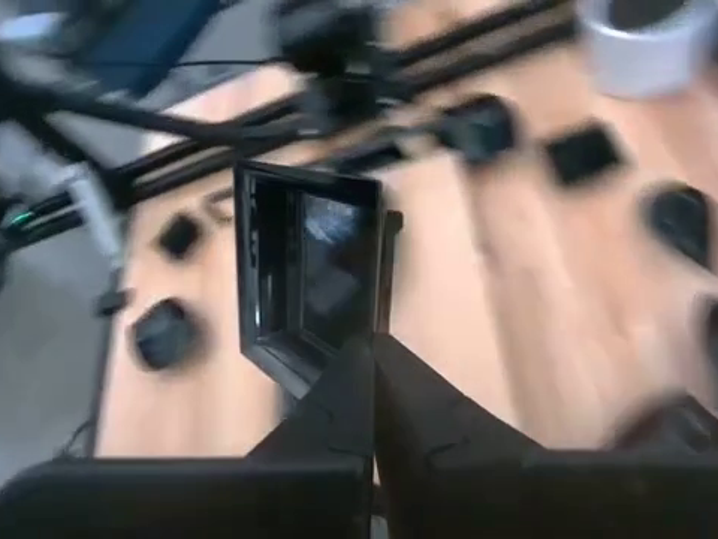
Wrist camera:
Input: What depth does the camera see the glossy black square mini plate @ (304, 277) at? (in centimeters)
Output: The camera sees the glossy black square mini plate @ (304, 277) at a depth of 13.0 cm.
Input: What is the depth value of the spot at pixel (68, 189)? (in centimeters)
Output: The spot at pixel (68, 189) is at a depth of 78.2 cm.
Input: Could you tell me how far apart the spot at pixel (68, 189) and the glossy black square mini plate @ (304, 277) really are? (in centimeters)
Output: Measured in 3D, the distance from the spot at pixel (68, 189) to the glossy black square mini plate @ (304, 277) is 81.8 cm.
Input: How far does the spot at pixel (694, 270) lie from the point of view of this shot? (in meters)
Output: From the lens, the spot at pixel (694, 270) is about 0.405 m away.
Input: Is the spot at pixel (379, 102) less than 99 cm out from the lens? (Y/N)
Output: Y
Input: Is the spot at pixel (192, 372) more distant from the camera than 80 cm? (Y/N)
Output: N
